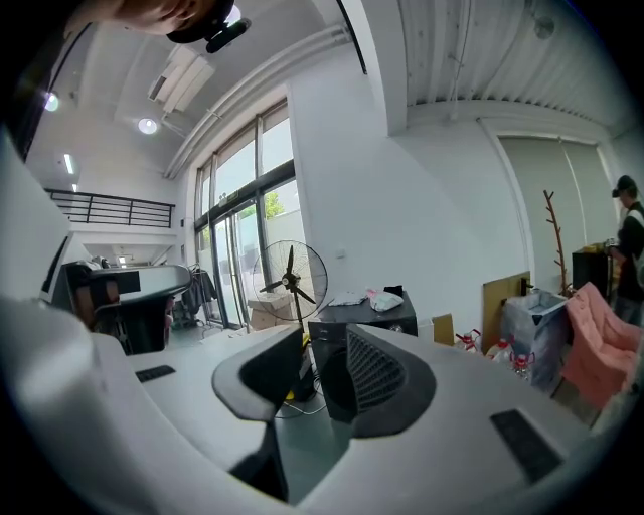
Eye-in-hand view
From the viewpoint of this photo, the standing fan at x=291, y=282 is 5.1ft away.
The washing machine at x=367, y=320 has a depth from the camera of 2.5ft.
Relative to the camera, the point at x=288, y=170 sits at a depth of 7.5ft.
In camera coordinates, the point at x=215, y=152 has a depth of 11.6ft.
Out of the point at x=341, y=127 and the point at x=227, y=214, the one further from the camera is the point at x=227, y=214.
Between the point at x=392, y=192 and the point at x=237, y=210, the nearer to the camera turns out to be the point at x=392, y=192.
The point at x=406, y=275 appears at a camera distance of 4.7ft.
